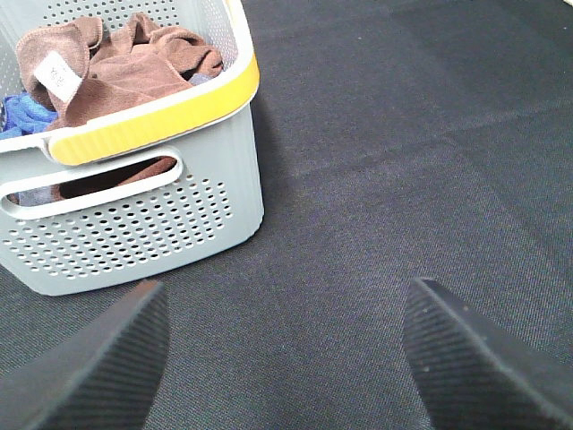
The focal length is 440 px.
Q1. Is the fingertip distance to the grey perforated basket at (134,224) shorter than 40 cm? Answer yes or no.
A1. yes

